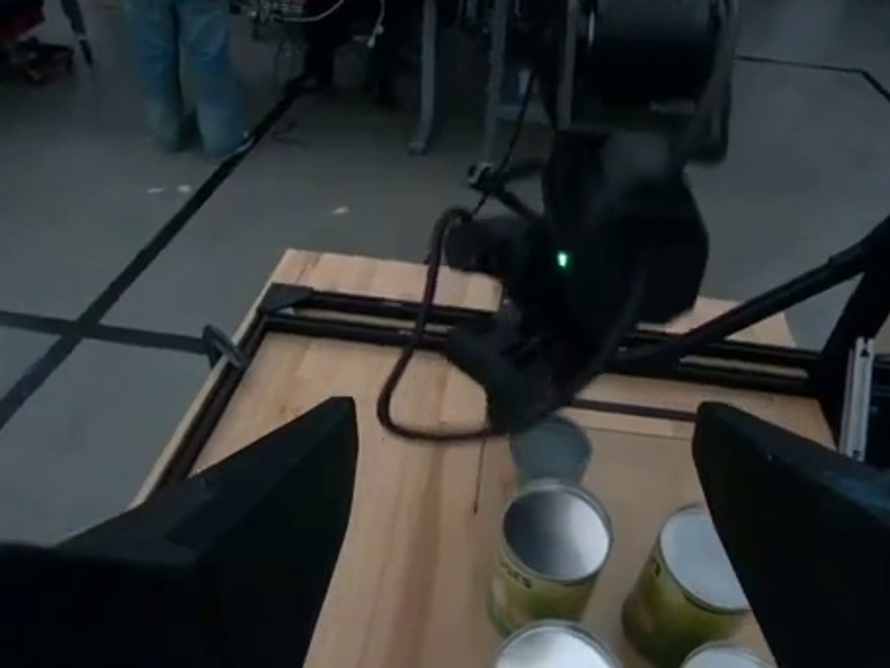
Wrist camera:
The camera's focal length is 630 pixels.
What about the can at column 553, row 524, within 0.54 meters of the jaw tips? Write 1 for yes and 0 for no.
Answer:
1
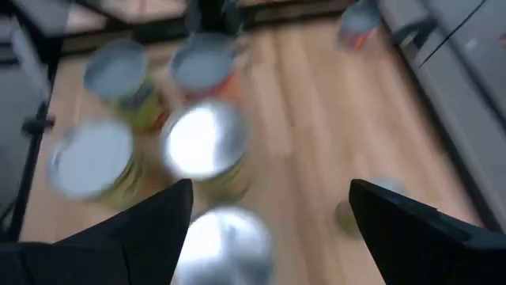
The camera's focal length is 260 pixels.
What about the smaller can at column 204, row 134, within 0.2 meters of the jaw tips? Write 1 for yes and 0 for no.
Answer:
1
